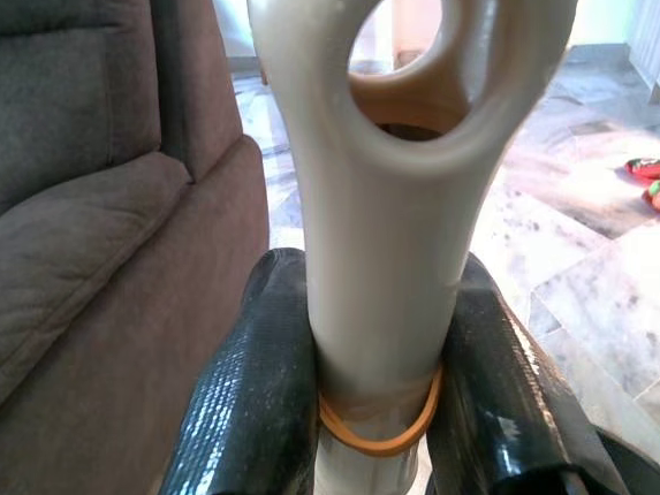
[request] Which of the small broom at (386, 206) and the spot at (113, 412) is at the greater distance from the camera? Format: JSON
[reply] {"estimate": "spot at (113, 412)"}
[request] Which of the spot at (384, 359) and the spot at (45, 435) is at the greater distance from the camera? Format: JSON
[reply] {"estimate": "spot at (45, 435)"}
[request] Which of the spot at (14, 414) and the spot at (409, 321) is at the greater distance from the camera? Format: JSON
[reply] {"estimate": "spot at (14, 414)"}
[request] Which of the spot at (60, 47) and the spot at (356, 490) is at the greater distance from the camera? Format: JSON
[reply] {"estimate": "spot at (60, 47)"}
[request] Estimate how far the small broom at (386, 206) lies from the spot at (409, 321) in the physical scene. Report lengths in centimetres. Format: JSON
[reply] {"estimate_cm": 1.5}
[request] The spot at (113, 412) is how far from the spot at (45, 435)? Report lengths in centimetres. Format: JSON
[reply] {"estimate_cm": 10.6}
